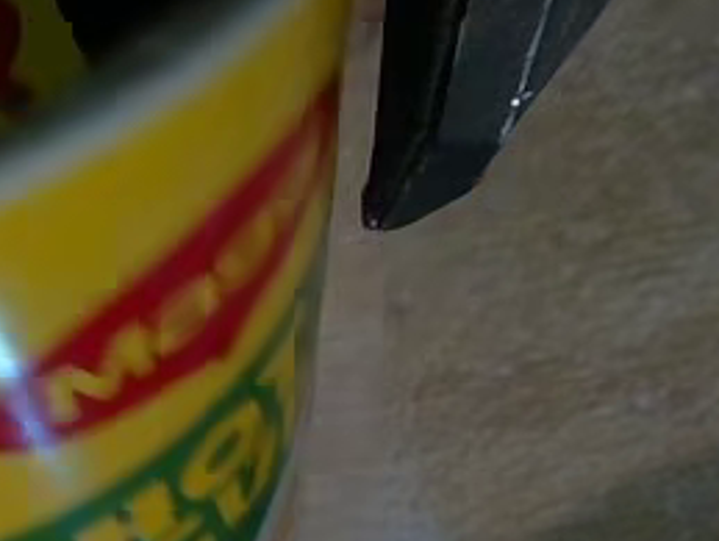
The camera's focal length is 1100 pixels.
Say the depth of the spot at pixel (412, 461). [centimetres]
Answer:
22.7 centimetres.
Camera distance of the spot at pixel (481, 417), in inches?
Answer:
8.8 inches.
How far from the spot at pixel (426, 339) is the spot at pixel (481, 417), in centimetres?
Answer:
3.0 centimetres.
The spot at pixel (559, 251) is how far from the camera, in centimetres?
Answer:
19.8 centimetres.
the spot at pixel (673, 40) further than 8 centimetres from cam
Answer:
Yes.
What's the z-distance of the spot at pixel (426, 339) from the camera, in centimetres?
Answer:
20.3 centimetres.
